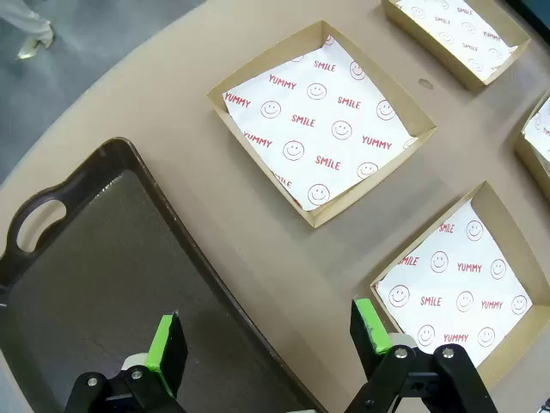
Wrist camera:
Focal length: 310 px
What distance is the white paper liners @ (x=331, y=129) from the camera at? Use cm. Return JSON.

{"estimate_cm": 26.2}

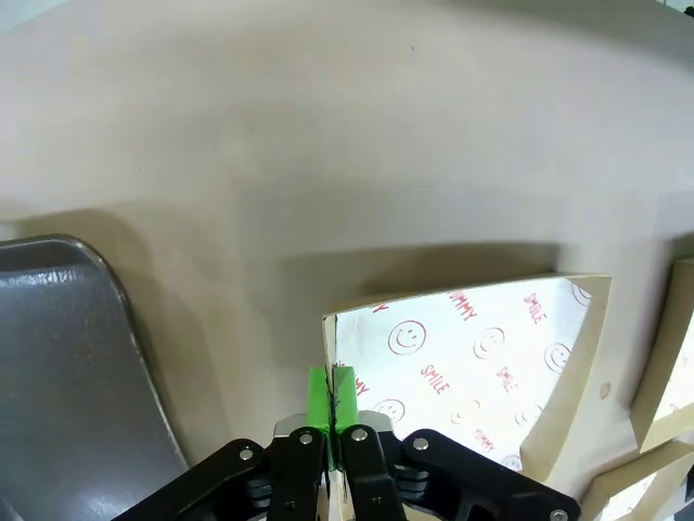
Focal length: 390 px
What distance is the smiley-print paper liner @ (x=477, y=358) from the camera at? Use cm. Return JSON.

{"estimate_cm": 18.2}

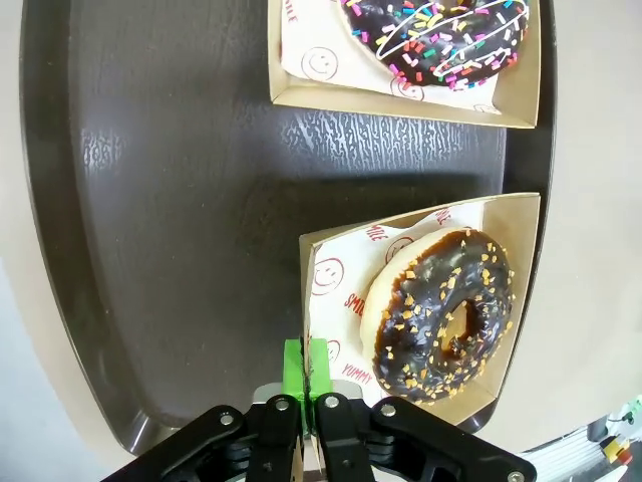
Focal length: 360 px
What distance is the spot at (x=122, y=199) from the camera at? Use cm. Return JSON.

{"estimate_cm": 18.4}

